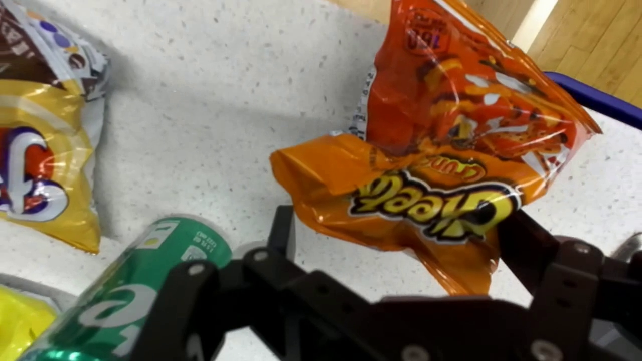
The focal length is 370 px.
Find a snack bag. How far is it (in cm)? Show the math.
Position in the image: (471, 103)
Endpoints: (363, 243), (516, 48)
Apparent size = sqrt((516 - 363)^2 + (243 - 48)^2) = 248 px
Real size ≈ 8.6 cm
Distance = focal length * real size / apparent size = 370 * 8.6 / 248 = 12.8 cm
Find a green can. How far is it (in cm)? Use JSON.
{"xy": [92, 334], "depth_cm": 12.9}
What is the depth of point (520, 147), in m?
0.12
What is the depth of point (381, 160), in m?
0.13
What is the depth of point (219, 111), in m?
0.18
